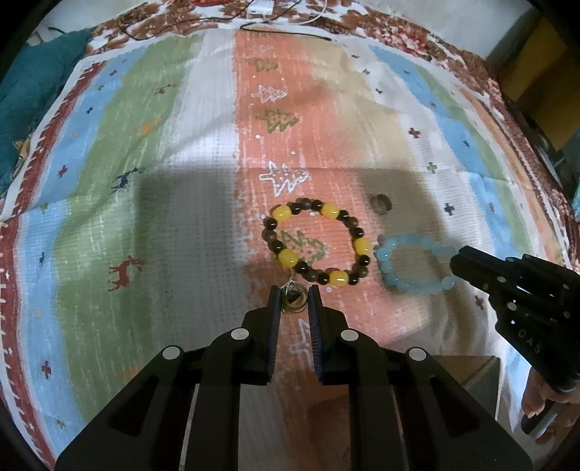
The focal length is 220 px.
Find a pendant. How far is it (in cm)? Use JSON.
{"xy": [293, 297], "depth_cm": 12.4}
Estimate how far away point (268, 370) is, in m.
0.067
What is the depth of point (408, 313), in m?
0.167
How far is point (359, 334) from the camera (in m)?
0.076
